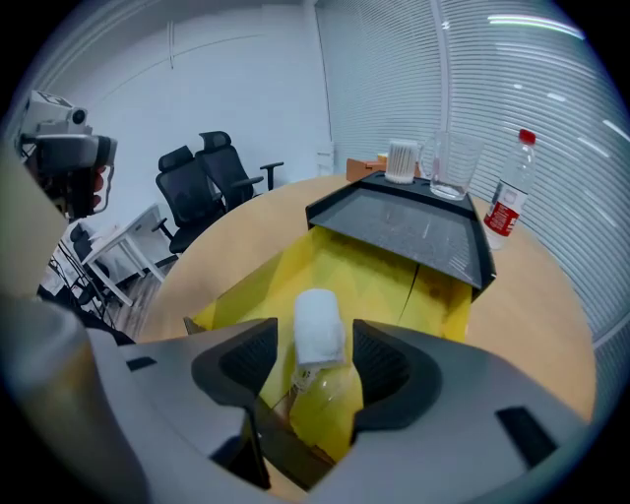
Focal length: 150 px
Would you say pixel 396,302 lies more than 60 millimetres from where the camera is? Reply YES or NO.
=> YES
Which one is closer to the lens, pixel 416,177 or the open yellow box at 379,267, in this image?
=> the open yellow box at 379,267
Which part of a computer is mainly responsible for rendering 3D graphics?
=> The graphics card (GPU)
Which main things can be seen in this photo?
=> Gripper, white-topped object, yellow box, dark tray, glass, bottle, table, chairs, blinds
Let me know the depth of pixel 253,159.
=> 1339 millimetres
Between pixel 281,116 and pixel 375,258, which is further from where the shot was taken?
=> pixel 281,116
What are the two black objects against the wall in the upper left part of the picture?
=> They are office chairs.
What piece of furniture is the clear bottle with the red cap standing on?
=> It is standing on a round wooden table.
